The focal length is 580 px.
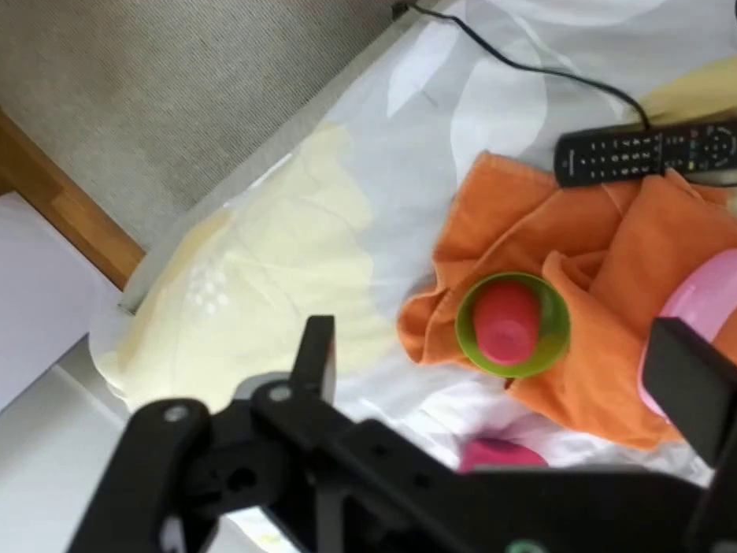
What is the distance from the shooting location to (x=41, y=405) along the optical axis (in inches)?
44.31

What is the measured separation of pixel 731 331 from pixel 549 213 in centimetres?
21.7

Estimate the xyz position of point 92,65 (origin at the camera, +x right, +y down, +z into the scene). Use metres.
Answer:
(-0.584, -0.447, 1.236)

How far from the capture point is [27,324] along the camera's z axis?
1150mm

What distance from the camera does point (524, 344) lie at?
573mm

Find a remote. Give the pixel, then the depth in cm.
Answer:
[658, 151], 58.4 cm

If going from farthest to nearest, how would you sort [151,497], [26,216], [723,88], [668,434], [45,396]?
1. [26,216]
2. [45,396]
3. [668,434]
4. [723,88]
5. [151,497]

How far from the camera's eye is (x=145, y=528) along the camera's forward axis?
81mm

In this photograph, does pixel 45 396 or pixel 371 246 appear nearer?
pixel 371 246

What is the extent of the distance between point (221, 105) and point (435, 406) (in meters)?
0.86

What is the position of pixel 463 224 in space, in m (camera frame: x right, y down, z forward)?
(0.103, -0.056, 0.623)

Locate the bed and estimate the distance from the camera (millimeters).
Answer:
(296, 266), 650 millimeters

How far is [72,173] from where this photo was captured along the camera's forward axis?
4.334ft

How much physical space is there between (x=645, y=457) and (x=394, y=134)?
0.52 metres

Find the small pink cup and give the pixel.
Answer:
(506, 321)

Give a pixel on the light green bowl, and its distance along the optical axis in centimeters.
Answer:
(555, 326), 62.3 centimeters

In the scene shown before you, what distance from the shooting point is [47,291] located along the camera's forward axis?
4.087 feet

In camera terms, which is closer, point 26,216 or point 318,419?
point 318,419

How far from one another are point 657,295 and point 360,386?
34.0 cm

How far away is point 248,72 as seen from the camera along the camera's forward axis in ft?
4.04

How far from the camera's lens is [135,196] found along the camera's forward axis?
133.4 cm
